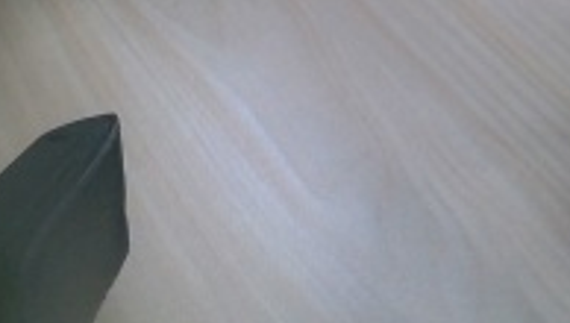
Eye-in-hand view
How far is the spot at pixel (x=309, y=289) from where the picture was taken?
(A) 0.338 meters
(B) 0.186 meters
B
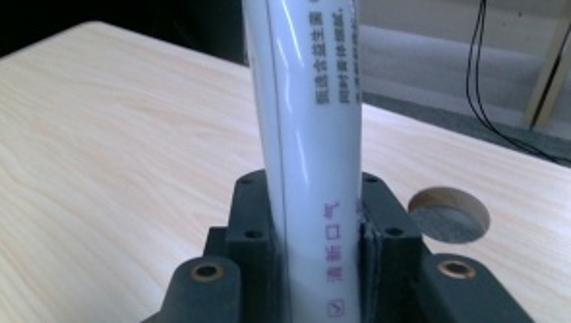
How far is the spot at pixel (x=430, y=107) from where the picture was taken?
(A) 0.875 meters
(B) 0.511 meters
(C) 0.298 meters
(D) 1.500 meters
D
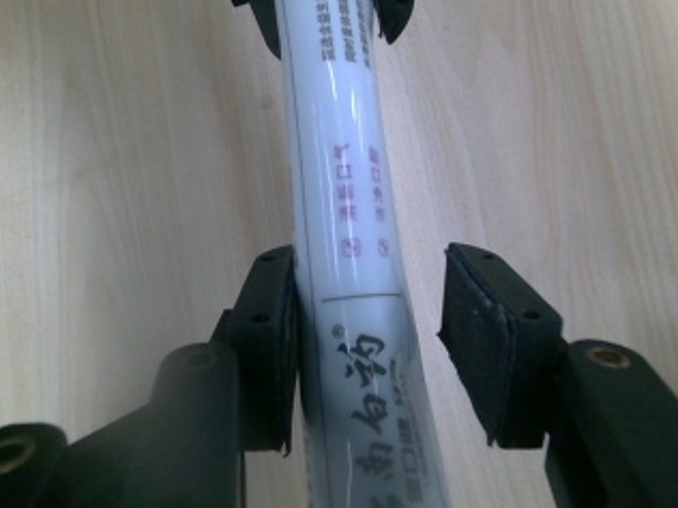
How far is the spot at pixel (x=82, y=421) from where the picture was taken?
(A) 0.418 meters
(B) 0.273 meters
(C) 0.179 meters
C
